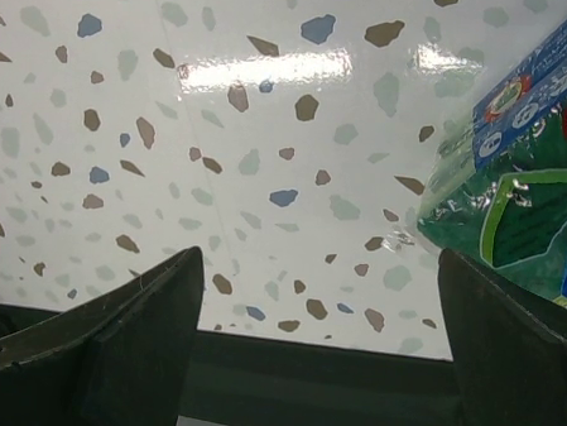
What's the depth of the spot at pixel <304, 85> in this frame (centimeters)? 25 cm
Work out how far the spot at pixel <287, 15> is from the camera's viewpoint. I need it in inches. 9 in
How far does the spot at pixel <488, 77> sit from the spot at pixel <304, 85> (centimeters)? 9 cm
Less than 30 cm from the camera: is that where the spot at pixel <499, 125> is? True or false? true
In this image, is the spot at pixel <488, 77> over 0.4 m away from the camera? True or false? false
